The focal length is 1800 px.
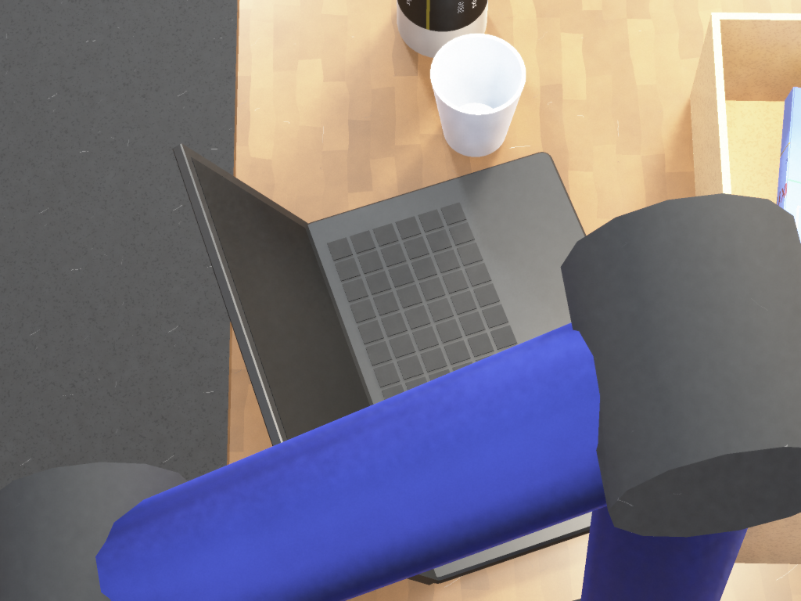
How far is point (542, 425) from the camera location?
0.680 metres

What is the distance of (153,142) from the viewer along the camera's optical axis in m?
2.234

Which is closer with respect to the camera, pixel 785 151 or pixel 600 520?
pixel 600 520

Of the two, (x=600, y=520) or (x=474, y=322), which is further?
(x=474, y=322)

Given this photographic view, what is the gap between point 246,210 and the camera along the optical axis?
1.315 meters

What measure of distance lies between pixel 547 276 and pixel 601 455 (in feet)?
2.434

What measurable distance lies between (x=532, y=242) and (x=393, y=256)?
11.0 cm

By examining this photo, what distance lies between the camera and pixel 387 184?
1.456m

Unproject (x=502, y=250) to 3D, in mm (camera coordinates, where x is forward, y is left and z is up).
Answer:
(1416, -80, 39)

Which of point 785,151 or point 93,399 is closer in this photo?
point 785,151

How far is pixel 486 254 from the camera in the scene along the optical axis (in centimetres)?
141.5

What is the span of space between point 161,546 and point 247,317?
0.464 metres

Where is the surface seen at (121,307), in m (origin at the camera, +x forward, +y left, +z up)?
(2.137, 0.331, -0.008)

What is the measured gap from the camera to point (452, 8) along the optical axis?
1.444 m

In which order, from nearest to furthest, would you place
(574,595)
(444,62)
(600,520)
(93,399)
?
(600,520) < (574,595) < (444,62) < (93,399)

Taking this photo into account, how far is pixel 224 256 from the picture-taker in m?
1.234

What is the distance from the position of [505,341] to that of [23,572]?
0.652 meters

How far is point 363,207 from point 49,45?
99.1cm

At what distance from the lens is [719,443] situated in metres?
0.628

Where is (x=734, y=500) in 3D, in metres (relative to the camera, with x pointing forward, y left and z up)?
(0.674, -0.125, -0.075)

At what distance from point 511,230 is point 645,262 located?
2.497 feet

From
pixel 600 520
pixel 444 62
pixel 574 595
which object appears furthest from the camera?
pixel 444 62

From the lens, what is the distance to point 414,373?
53.95 inches
